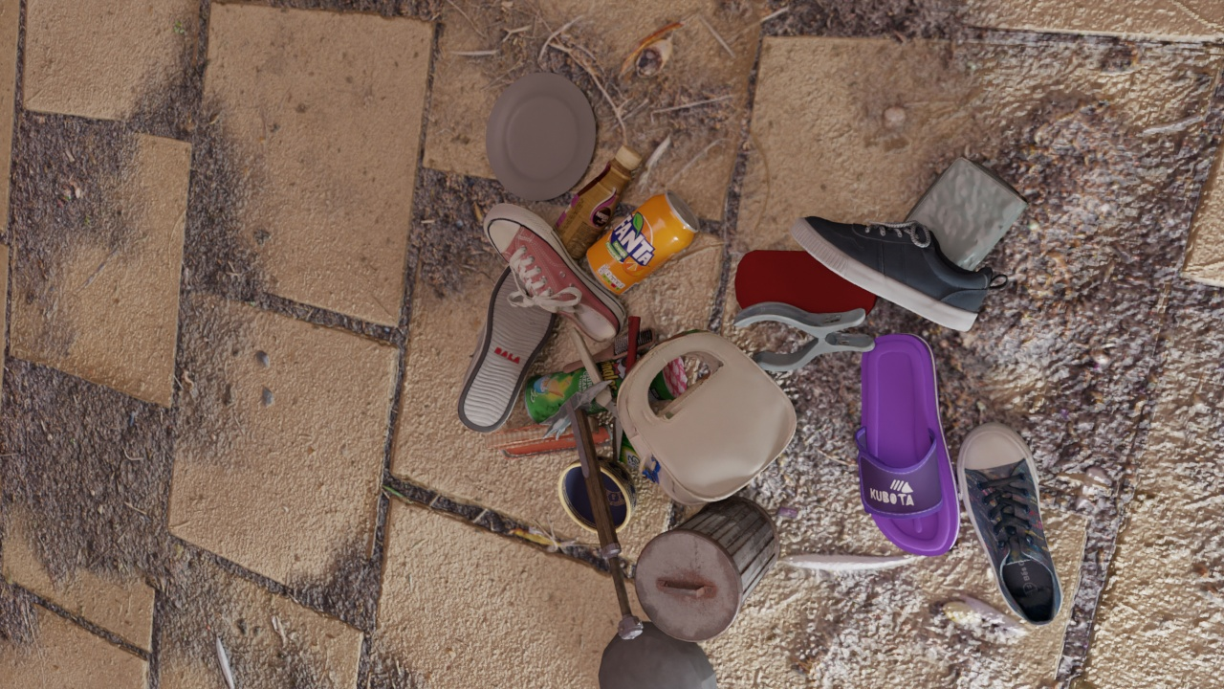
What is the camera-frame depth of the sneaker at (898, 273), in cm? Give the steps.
Edge pixels: (795, 220), (981, 307)
Physical size across the view ≈ 22.9 cm
Apparent size = √((981 - 795)² + (307 - 220)²) = 205 px
Focal length ≈ 880 px
Depth = focal length · physical size / apparent size = 880 · 22.9 / 205 = 98.3 cm
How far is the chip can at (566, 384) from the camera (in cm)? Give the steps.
Edge pixels: (524, 403), (686, 373)
Physical size across the view ≈ 22.5 cm
Apparent size = √((686 - 524)² + (403 - 373)²) = 165 px
Depth = focal length · physical size / apparent size = 880 · 22.5 / 165 = 120.0 cm
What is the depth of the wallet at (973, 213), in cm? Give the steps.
Edge pixels: (1005, 181), (944, 254)
Physical size across the view ≈ 10.9 cm
Apparent size = √((1005 - 944)² + (254 - 181)²) = 95 px
Depth = focal length · physical size / apparent size = 880 · 10.9 / 95 = 101.0 cm
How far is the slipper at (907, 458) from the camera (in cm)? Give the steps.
Edge pixels: (889, 334), (918, 555)
Physical size across the view ≈ 26.1 cm
Apparent size = √((918 - 889)² + (555 - 334)²) = 223 px
Depth = focal length · physical size / apparent size = 880 · 26.1 / 223 = 103.0 cm
